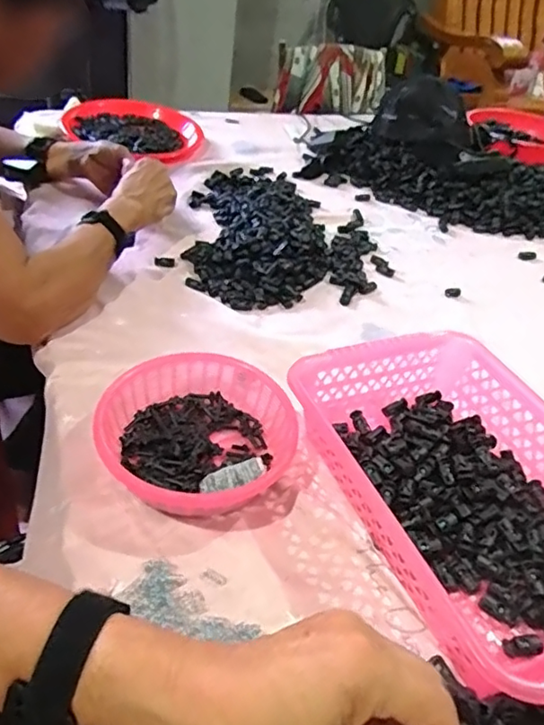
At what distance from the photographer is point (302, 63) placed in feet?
5.094

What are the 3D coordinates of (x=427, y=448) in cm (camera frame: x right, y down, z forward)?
(14.4, 7.9, 54.2)

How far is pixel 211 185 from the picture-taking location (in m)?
0.948

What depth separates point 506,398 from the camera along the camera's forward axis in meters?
0.558

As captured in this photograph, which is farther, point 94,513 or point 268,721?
point 94,513

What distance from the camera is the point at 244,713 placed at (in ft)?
0.789

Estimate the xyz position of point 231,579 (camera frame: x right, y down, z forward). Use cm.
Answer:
(-3.1, 16.4, 44.3)

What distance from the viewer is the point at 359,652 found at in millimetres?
253

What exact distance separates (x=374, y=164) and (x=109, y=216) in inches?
21.57

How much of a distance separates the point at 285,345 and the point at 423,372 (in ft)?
0.513

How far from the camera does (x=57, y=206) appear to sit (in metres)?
0.852

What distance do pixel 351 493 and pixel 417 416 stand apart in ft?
0.437

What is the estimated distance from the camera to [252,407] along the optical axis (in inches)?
22.24

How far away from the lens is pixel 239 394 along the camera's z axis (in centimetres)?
57.1

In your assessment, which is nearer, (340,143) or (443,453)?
(443,453)

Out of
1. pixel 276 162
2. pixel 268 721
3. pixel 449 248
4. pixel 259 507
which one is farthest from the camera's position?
pixel 276 162

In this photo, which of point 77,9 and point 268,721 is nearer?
point 268,721

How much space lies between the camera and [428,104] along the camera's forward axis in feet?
3.440

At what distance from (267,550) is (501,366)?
29.1 centimetres

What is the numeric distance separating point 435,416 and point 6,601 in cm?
42.2

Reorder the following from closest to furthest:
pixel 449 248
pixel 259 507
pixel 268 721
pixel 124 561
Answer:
pixel 268 721 → pixel 124 561 → pixel 259 507 → pixel 449 248

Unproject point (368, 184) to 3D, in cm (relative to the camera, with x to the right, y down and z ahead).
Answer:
(17.5, -32.4, 103.6)

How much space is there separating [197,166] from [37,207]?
0.310 meters
